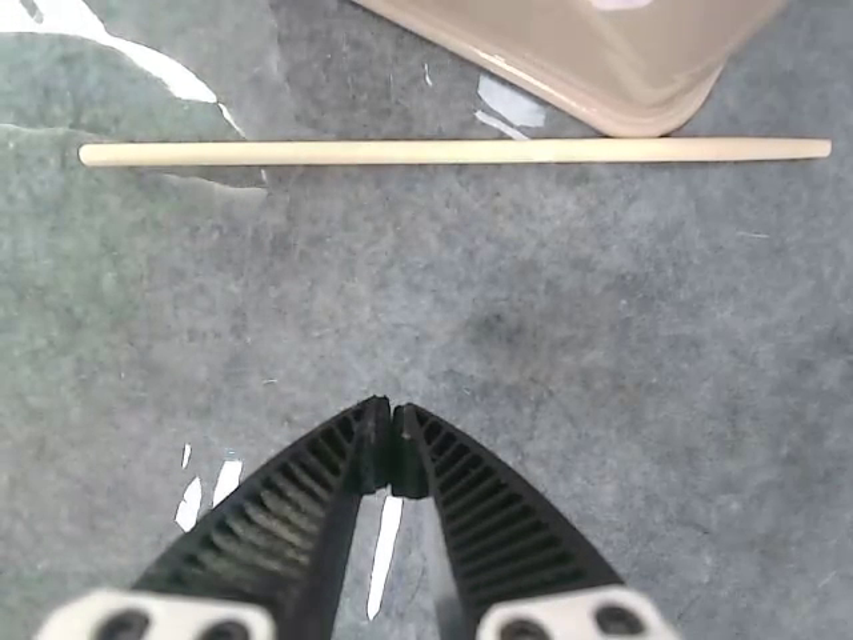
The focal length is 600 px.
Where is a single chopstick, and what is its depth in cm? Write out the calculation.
Position in the image: (453, 152)
Opposite edges: (79, 155), (830, 148)
Span in the image = √((830 - 79)² + (155 - 148)²) = 751 px
Real span ≈ 19.9 cm
Depth = focal length × real span / span in the image = 600 × 19.9 / 751 = 15.9 cm
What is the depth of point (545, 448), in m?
0.16
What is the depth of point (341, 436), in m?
0.12
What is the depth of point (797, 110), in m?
0.15
